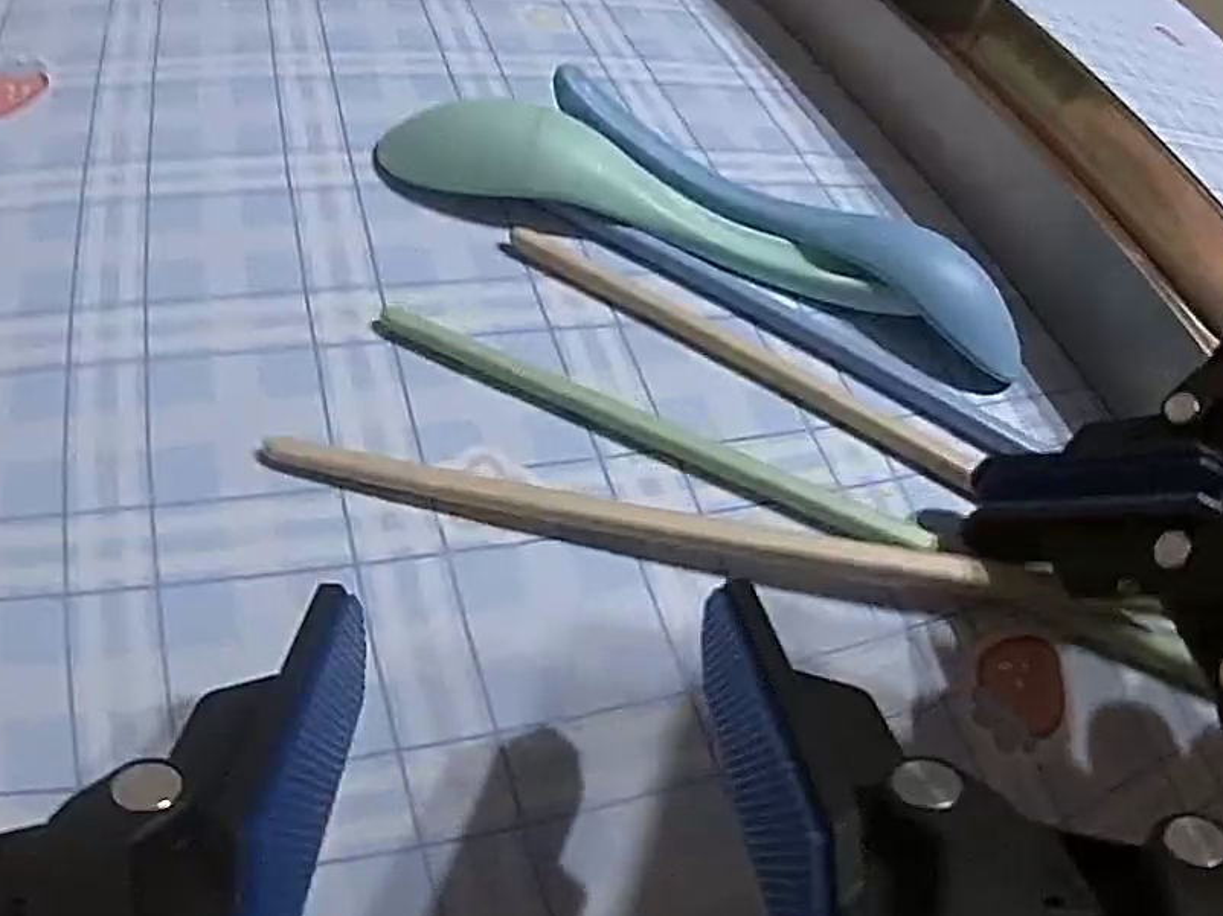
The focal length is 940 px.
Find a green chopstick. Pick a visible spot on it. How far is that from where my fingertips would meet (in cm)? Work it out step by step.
Where the fingertips would meet: at (535, 624), depth ~ 13.1 cm
Green chopstick: at (625, 422), depth ~ 19.3 cm
Forward = object depth - fingertip depth = 19.3 - 13.1 = 6.2 cm
Right of the fingertips ~ 1.9 cm
Down from the fingertips ~ -2.6 cm
Straight-line distance = sqrt(forward**2 + right**2 + down**2) = sqrt(6.2**2 + 1.9**2 + (-2.6)**2) = 7.0 cm
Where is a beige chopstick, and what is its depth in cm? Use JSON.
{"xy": [921, 450], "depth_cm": 20.2}
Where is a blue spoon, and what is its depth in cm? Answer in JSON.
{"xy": [956, 299], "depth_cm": 22.0}
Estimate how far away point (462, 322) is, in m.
0.202
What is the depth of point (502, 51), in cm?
28.0
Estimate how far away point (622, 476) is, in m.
0.184
